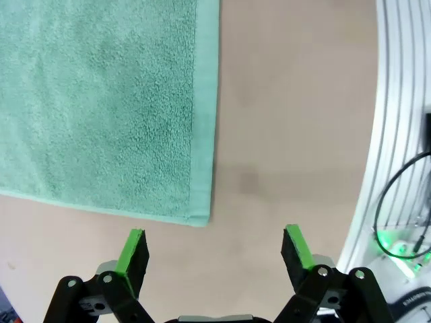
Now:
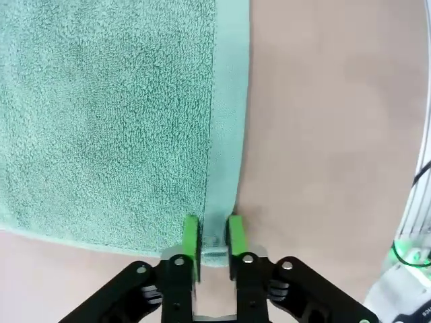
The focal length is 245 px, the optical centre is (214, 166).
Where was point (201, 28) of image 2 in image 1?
[185, 58]
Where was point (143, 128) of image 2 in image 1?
[147, 125]
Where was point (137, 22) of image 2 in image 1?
[143, 54]
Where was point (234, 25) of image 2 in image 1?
[207, 55]
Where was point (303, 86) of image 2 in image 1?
[256, 96]
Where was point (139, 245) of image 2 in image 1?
[142, 209]
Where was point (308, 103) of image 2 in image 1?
[260, 108]
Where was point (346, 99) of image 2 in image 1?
[291, 104]
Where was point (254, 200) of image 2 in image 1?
[223, 177]
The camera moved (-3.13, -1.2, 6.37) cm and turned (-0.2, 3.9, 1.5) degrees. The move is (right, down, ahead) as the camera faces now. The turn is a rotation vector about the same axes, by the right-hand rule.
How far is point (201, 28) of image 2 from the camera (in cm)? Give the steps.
Same point in image 1: (185, 58)
Lens distortion: too large to triangulate
Depth ≈ 11.8 cm
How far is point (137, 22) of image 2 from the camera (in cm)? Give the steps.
Same point in image 1: (143, 54)
Lens distortion: too large to triangulate
Depth ≈ 11.6 cm
